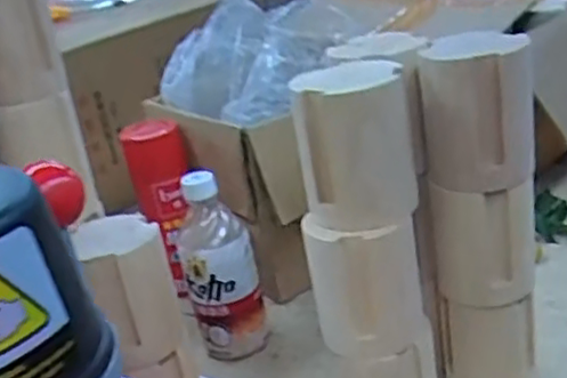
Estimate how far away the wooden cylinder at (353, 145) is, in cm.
53.0
